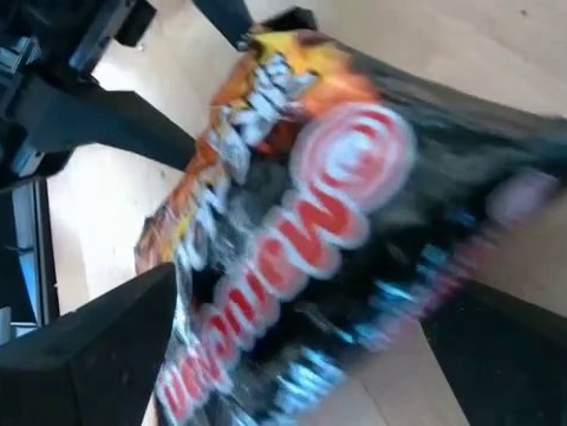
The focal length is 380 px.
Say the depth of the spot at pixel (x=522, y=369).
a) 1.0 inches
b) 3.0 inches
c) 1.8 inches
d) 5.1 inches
b) 3.0 inches

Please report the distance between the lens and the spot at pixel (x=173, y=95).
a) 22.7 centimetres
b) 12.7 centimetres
a) 22.7 centimetres

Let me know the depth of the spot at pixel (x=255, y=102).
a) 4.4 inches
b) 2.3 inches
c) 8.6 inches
a) 4.4 inches

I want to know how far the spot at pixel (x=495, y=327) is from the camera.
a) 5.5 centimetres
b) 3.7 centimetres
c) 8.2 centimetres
c) 8.2 centimetres

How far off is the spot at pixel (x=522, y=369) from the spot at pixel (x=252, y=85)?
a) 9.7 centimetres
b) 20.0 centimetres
a) 9.7 centimetres

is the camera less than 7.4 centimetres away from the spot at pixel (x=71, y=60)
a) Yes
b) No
b) No

